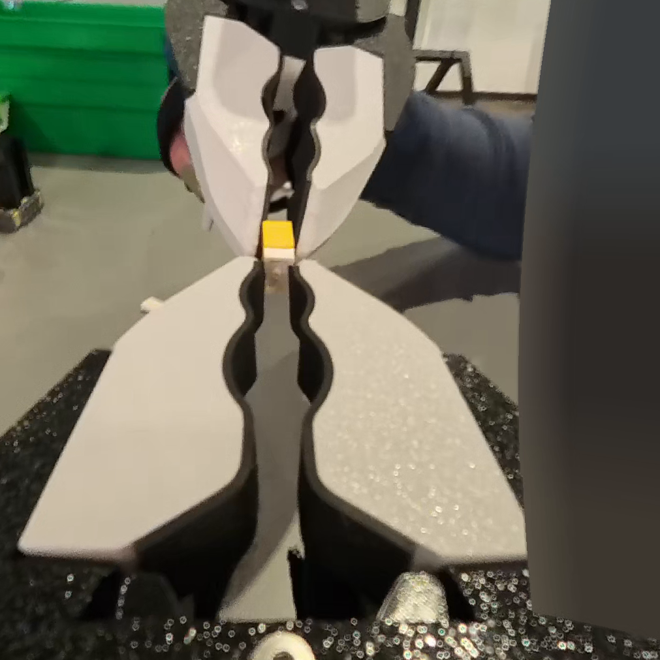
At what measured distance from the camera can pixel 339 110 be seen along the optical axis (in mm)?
169

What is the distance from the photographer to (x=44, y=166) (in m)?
0.490

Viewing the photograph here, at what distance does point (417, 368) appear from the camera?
0.095 metres

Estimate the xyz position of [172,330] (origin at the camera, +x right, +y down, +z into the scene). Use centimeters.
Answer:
(-3.0, 0.0, 9.8)

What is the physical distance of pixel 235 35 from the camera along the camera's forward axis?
17.2 cm

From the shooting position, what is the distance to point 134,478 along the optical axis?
2.80 inches

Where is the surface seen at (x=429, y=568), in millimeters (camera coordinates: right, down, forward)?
(12, 28, 66)

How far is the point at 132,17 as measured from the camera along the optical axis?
61.4cm

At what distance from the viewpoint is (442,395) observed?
0.294ft

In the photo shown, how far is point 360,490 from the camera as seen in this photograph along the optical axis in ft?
0.239

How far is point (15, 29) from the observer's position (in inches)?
17.50

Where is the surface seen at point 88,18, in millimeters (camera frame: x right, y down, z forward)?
(-303, -391, 612)
